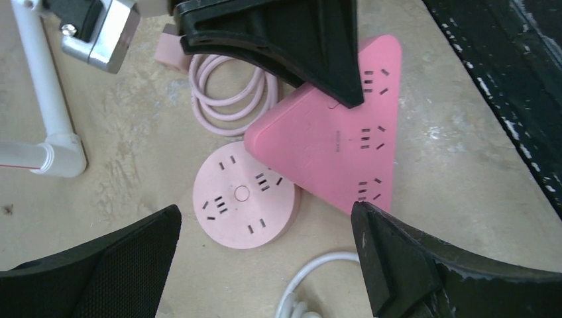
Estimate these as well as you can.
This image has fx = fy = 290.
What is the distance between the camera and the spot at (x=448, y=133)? 26.2 centimetres
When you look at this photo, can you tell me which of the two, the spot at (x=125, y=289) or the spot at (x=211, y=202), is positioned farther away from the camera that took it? the spot at (x=211, y=202)
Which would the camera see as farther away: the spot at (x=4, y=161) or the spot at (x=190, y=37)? the spot at (x=4, y=161)
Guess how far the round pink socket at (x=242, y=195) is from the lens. 26.5 centimetres
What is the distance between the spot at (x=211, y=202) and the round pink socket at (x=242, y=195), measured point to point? 3.1 centimetres
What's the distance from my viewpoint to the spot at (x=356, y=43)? 18.0 centimetres
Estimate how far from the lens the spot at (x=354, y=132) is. 20.7 centimetres
